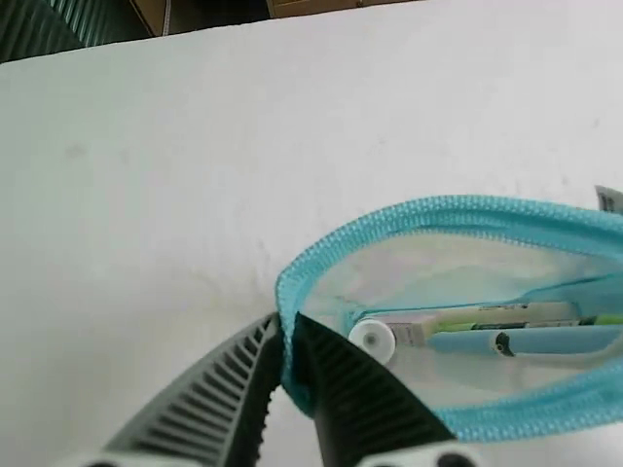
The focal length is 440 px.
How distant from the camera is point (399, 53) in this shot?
366 millimetres

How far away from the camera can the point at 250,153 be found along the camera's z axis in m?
0.351

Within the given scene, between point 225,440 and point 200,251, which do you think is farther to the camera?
point 200,251

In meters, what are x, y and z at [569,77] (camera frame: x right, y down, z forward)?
(0.208, -0.118, 0.347)

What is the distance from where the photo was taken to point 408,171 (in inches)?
13.17

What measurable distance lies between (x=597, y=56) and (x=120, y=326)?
420 millimetres

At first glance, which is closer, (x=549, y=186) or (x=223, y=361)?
(x=223, y=361)

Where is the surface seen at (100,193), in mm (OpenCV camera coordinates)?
(-160, -28, 351)

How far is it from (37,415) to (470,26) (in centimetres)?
44.2

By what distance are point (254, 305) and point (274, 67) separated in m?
0.198

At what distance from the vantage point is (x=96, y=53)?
39.2 centimetres

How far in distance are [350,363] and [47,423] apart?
0.953 ft

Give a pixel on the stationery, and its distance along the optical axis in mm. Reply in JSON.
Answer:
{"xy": [477, 335], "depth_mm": 228}

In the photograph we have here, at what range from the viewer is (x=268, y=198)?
338 millimetres

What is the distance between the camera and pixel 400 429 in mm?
87

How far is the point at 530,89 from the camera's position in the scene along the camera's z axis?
0.346 m

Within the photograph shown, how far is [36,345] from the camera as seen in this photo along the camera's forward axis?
32.1 cm
